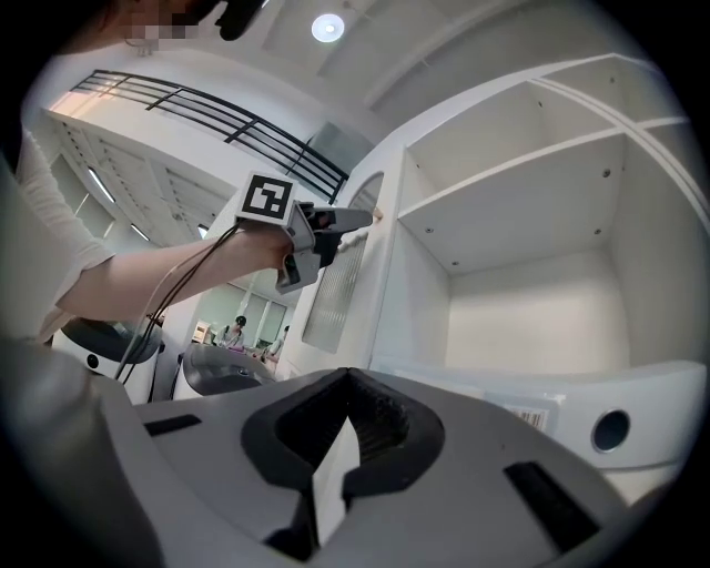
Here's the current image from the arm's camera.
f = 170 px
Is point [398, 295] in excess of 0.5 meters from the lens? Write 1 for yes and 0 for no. 0
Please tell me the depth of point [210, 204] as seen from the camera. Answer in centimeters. 183.8 centimeters
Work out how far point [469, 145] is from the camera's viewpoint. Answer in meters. 0.335 meters
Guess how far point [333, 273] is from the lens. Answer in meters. 0.393 meters
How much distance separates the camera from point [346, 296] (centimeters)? 30.0 centimeters
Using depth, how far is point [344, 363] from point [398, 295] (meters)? 0.130 meters
